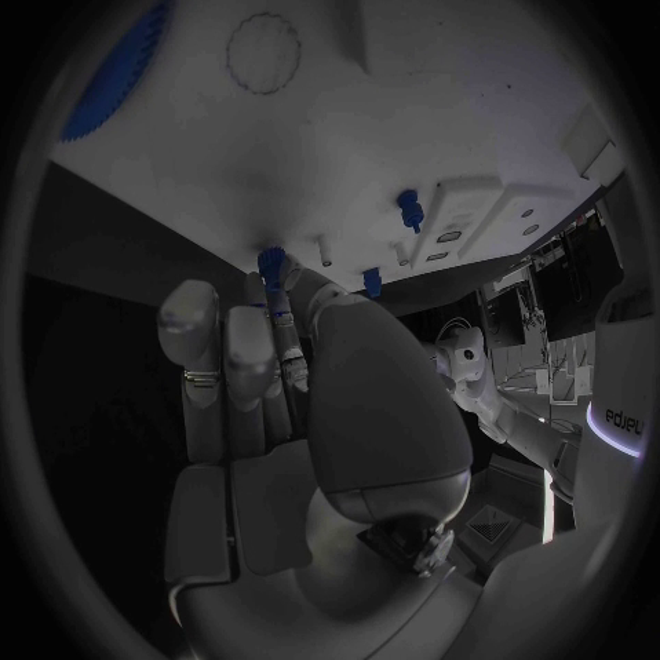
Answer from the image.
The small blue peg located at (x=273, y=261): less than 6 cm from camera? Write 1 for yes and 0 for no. 0
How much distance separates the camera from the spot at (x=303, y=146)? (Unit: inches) 2.6 in
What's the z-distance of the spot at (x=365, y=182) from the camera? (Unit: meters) 0.091 m
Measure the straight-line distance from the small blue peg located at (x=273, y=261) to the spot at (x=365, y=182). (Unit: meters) 0.074 m
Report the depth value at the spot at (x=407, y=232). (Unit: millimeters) 145 mm
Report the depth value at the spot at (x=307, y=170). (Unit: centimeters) 7.7 cm
